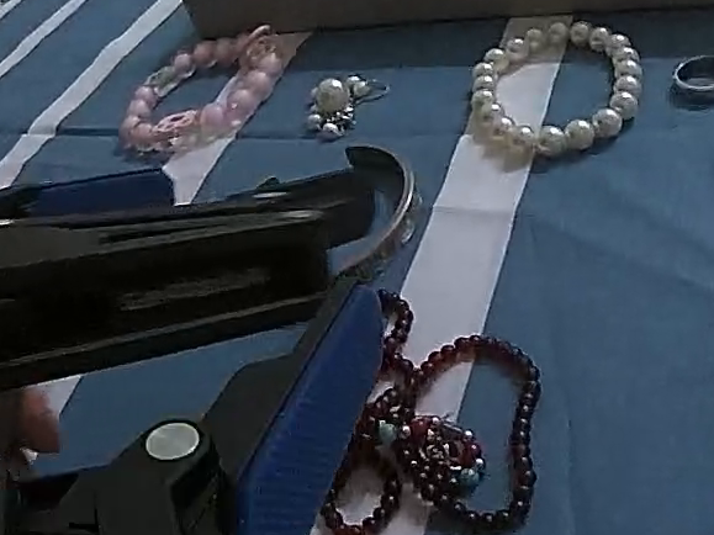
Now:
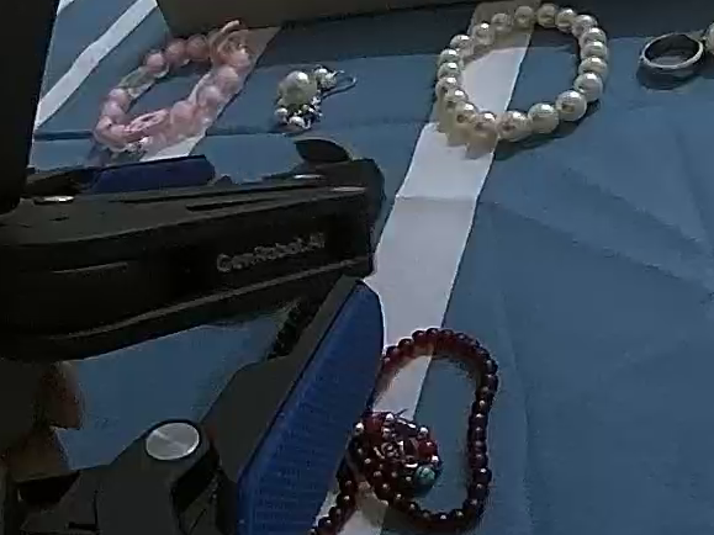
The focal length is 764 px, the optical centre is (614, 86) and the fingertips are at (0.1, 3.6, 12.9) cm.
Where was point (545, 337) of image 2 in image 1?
[585, 345]
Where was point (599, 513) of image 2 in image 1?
[641, 515]
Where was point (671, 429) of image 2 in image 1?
[709, 436]
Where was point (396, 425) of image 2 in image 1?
[441, 429]
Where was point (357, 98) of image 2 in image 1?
[390, 107]
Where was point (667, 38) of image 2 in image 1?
[699, 60]
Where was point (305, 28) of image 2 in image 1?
[336, 36]
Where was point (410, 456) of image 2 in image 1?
[455, 458]
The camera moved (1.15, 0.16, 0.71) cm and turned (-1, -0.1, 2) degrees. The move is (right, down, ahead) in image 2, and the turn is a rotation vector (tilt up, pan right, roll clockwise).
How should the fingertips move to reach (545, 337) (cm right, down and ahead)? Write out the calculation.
Match in image 1: (585, 345)
Lens distortion: small
With the camera's turn undone = (585, 345) rotated by (1, 0.1, -2) degrees = (595, 331)
Disparity in x = 595 − 545 = 50 px
Pixels from centre = 595 − 614 = -19 px
Depth = (focal length × move right − pixels from centre × move ahead) ÷ disparity = (764 × 1.15 − (-19) × 0.71) ÷ 50 = (878.6 − (-13.49)) ÷ 50 = 892.09 ÷ 50 = 17.8 cm
Right of the camera ≈ -1.7 cm
Down from the camera ≈ 6.1 cm
From the fingertips = (right, down, depth) − fingertips = (-1.7, 6.1, 17.8) − (0.1, 3.6, 12.9) = (-1.8, 2.5, 4.9) cm
Would the fingertips close on that exact spot? no
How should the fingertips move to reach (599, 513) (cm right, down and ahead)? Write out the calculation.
Match in image 1: (641, 515)
Lens distortion: too large to triangulate
Depth ≈ 13.1 cm
Right of the camera ≈ -0.3 cm
Down from the camera ≈ 8.3 cm
From the fingertips = (right, down, depth) − fingertips = (-0.3, 8.3, 13.1) − (0.1, 3.6, 12.9) = (-0.4, 4.7, 0.2) cm
Would the fingertips close on that exact spot? no
